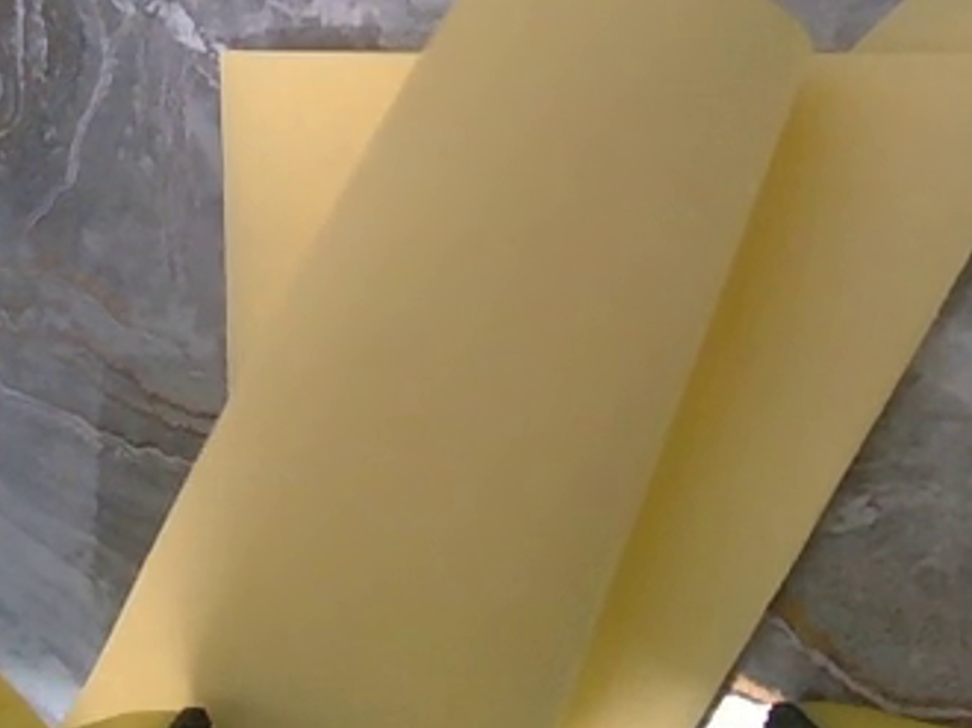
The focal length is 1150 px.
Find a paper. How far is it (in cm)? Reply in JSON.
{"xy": [375, 579], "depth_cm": 9.5}
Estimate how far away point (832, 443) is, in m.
0.087
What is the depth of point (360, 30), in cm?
11.0
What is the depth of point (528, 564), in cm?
9.2
